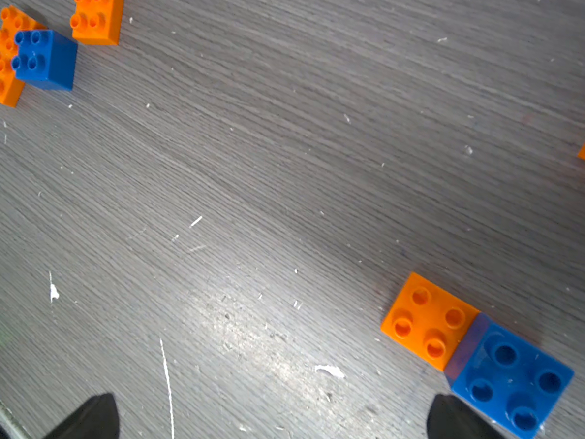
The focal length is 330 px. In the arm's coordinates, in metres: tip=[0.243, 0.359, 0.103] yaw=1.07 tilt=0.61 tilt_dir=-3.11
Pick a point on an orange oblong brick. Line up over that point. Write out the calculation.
Orange oblong brick: at (429, 319)
Where the gripper would land: (339, 332)
Error right in the picture ≈ 0.044 m
Error up in the picture ≈ 0.011 m
Picture right, in the arm's axes = (cos(yaw), sin(yaw)) = (cos(1.07), sin(1.07)) = (0.480, 0.877)
Picture up, in the arm's axes = (-sin(yaw), cos(yaw)) = (-0.877, 0.480)
Move = error right · picture right + error up · picture up = 0.044 · (0.480, 0.877) + 0.011 · (-0.877, 0.480) = (0.011, 0.044) m
New position = tip + move = (0.243, 0.359) + (0.011, 0.044) = (0.254, 0.403) m
Distance to move = √(0.011² + 0.044²) = 0.045 m
Lined up before the move (within 0.02 m)? 0.045 ≥ 0.02, so no
